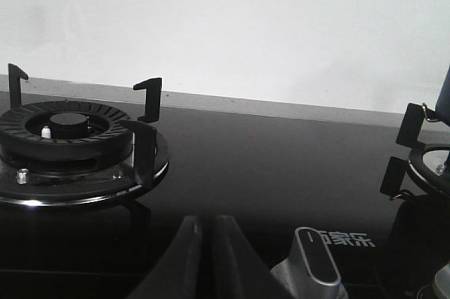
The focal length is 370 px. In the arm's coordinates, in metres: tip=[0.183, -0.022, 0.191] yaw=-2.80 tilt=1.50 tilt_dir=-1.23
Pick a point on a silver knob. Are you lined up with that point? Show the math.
Silver knob: at (313, 272)
Spot straight below the gripper: below the image
Gap right in the image ≈ 0.055 m
Gap up in the image ≈ 0.042 m
Image right, in the arm's axes = (cos(yaw), sin(yaw)) = (cos(-2.80), sin(-2.80)) = (-0.942, -0.335)
Image up, in the arm's axes = (-sin(yaw), cos(yaw)) = (0.335, -0.942)
Move = gap right * image right + gap up * image up = 0.055 * (-0.942, -0.335) + 0.042 * (0.335, -0.942) = (-0.038, -0.058) m
New position = tip + move = (0.183, -0.022) + (-0.038, -0.058) = (0.145, -0.080) m
Length of the move = sqrt((-0.038)^2 + (-0.058)^2) = 0.069 m
Lined up (within 0.02 m)? 0.069 >= 0.02, so no
